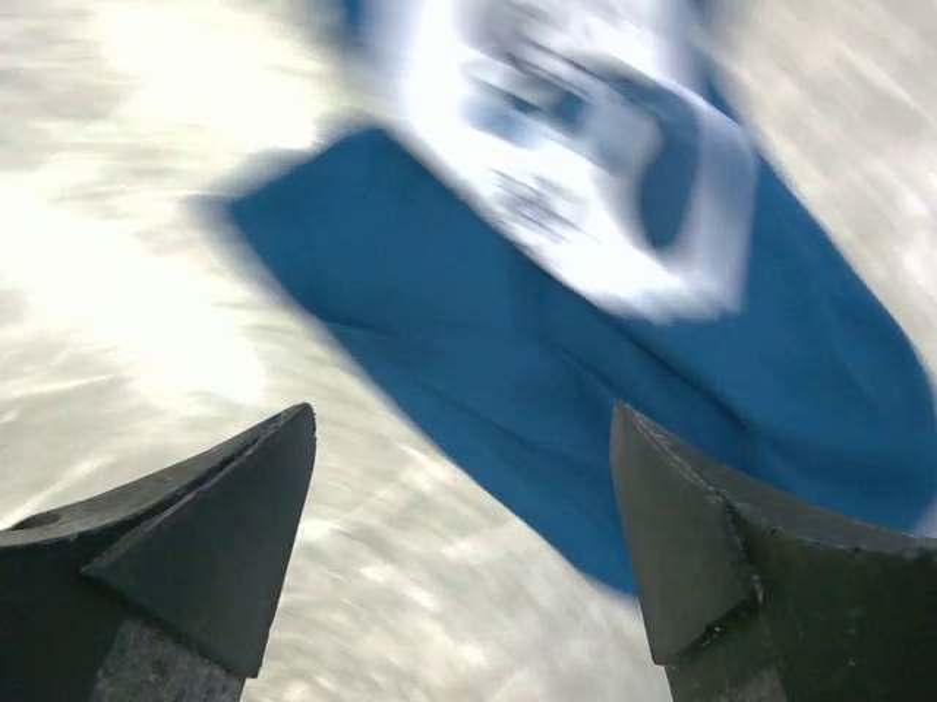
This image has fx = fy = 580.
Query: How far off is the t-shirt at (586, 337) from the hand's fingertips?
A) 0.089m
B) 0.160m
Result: B) 0.160m
